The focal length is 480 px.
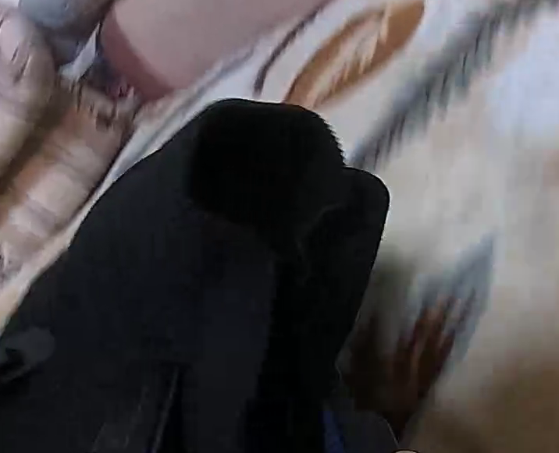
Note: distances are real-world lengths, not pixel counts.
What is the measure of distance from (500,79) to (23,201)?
561mm

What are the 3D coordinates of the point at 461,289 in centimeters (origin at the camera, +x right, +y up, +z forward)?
(7.2, -2.4, 18.0)

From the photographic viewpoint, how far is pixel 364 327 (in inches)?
8.01

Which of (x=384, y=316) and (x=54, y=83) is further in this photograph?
(x=54, y=83)

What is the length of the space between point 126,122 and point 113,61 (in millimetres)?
141

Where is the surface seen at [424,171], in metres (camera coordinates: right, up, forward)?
(0.074, 0.028, 0.236)

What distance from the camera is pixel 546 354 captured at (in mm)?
135

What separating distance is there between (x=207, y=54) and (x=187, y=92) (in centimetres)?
6.8

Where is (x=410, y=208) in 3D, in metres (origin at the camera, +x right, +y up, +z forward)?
(0.064, 0.009, 0.229)

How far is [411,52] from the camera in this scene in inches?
12.17

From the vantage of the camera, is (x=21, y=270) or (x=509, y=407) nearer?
(x=509, y=407)

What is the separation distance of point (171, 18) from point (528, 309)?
0.620 m

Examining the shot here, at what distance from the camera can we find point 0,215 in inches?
21.77

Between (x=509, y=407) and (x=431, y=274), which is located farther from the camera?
(x=431, y=274)

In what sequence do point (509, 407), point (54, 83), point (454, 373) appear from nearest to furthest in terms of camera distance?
point (509, 407) < point (454, 373) < point (54, 83)

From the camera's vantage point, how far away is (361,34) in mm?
380

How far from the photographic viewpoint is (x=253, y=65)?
50.8cm

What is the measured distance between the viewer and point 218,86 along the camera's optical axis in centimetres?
54.2

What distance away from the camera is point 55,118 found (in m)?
0.569

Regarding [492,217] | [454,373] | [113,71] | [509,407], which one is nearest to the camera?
[509,407]

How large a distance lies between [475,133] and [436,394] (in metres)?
0.129

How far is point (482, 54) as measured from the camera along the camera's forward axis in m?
0.250

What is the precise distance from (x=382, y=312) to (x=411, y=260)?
0.027m
